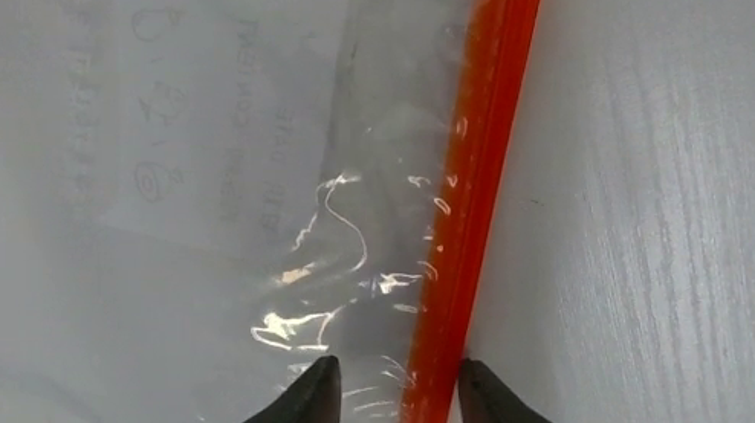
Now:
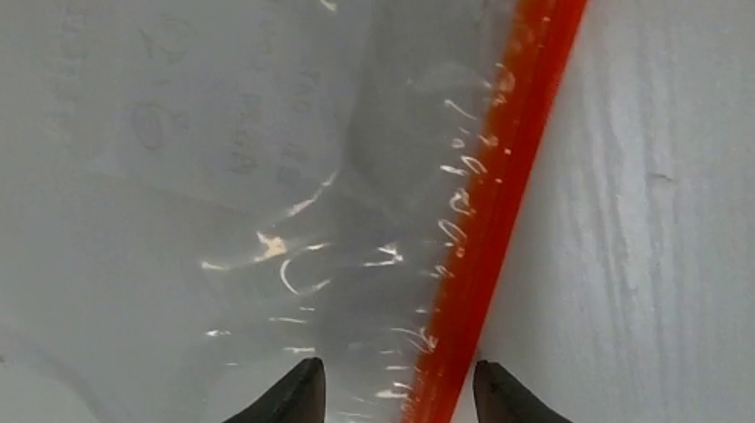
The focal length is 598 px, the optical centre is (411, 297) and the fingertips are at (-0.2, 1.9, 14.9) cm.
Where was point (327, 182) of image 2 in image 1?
[307, 228]
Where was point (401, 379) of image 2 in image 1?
[388, 416]
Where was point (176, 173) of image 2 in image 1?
[169, 222]
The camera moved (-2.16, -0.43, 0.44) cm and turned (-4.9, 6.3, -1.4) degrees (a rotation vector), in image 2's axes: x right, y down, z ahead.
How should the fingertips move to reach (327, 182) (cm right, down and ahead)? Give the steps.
Same point in image 1: (307, 228)
Lens distortion: small
Without the rotation = (307, 228) rotated by (4.9, -6.3, 1.4) degrees = (238, 170)
Parallax in x = 238 − 327 = -89 px
Pixels from centre = 238 − 411 = -173 px
Depth = (focal length × move right − pixels from centre × move ahead) ÷ parallax = (598 × (-2.16) − (-173) × 0.44) ÷ (-89) = (-1291.68 − (-76.12)) ÷ (-89) = -1215.56 ÷ (-89) = 13.7 cm
Right of the camera = (x − centre x) × depth ÷ focal length = (327 − 411) × 13.7 ÷ 598 = -1.9 cm
Down from the camera = (y − centre y) × depth ÷ focal length = (182 − 297) × 13.7 ÷ 598 = -2.6 cm
Offset = (right, down, depth) − fingertips = (-1.9, -2.6, 13.7) − (-0.2, 1.9, 14.9) = (-1.7, -4.5, -1.2) cm
Would the fingertips close on that exact spot? no
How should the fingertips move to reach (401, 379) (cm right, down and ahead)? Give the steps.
Same point in image 1: (388, 416)
Lens distortion: small
Without the rotation = (388, 416) rotated by (4.9, -6.3, 1.4) degrees = (320, 363)
Parallax in x = 320 − 401 = -81 px
Pixels from centre = 320 − 411 = -91 px
Depth = (focal length × move right − pixels from centre × move ahead) ÷ parallax = (598 × (-2.16) − (-91) × 0.44) ÷ (-81) = (-1291.68 − (-40.04)) ÷ (-81) = -1251.64 ÷ (-81) = 15.5 cm
Right of the camera = (x − centre x) × depth ÷ focal length = (401 − 411) × 15.5 ÷ 598 = -0.3 cm
Down from the camera = (y − centre y) × depth ÷ focal length = (379 − 297) × 15.5 ÷ 598 = 2.1 cm
Offset = (right, down, depth) − fingertips = (-0.3, 2.1, 15.5) − (-0.2, 1.9, 14.9) = (-0.1, 0.2, 0.6) cm
Would the fingertips close on that exact spot? yes
